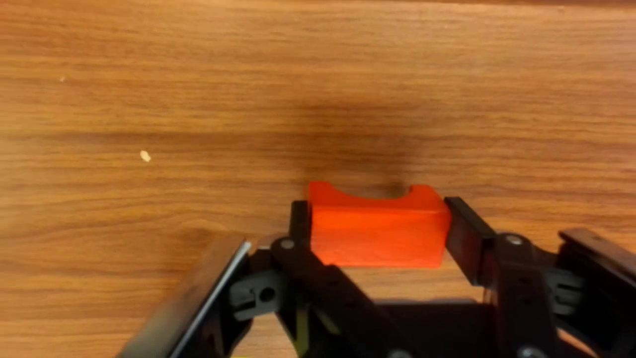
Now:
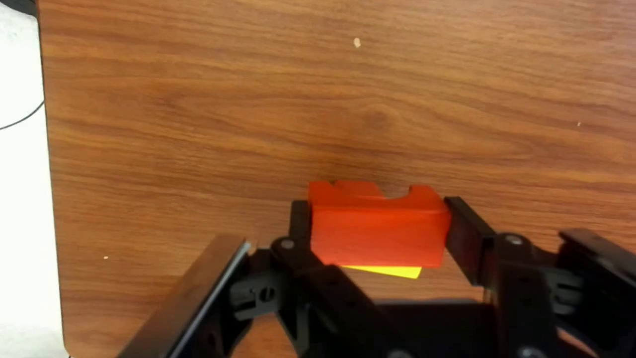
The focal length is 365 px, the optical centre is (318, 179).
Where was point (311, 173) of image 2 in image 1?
[127, 300]
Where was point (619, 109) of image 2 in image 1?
[497, 184]
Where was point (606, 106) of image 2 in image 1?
[480, 183]
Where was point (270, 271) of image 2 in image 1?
on the gripper
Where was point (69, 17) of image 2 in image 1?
out of view
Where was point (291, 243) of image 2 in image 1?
on the gripper
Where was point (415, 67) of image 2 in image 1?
[218, 171]
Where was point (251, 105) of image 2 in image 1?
[27, 238]
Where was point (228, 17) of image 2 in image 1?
out of view
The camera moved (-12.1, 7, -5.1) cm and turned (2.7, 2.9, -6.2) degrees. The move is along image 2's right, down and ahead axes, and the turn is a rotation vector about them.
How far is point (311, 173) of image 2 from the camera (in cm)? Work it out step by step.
In image 1: (127, 300)
Lens distortion: small
Without the rotation = (127, 300) rotated by (-2.7, -2.9, 6.2) degrees = (86, 300)
Parallax in x = 86 − 311 = -225 px
Pixels from centre = 86 − 318 = -232 px
Depth = (focal length × move right − pixels from centre × move ahead) ÷ parallax = (365 × (-12.1) − (-232) × (-5.1)) ÷ (-225) = (-4416.5 − 1183.2) ÷ (-225) = -5599.7 ÷ (-225) = 24.9 cm
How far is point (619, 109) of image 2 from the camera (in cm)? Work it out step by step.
In image 1: (497, 184)
Lens distortion: small
Without the rotation = (497, 184) rotated by (-2.7, -2.9, 6.2) degrees = (473, 219)
Parallax in x = 473 − 619 = -146 px
Pixels from centre = 473 − 318 = 155 px
Depth = (focal length × move right − pixels from centre × move ahead) ÷ parallax = (365 × (-12.1) − 155 × (-5.1)) ÷ (-146) = (-4416.5 − (-790.5)) ÷ (-146) = -3626 ÷ (-146) = 24.8 cm
